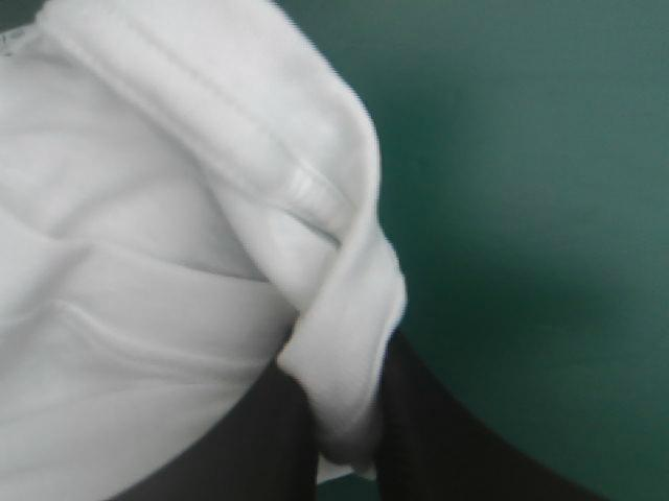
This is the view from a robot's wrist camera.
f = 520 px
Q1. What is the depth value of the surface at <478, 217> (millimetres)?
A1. around 105mm

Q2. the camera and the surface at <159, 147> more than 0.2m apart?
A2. nope

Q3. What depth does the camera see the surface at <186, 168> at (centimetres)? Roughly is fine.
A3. around 11cm

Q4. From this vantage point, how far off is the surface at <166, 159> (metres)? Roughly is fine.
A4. around 0.11m

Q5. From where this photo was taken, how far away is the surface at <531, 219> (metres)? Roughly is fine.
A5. around 0.10m

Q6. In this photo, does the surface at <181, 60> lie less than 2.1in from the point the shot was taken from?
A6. nope

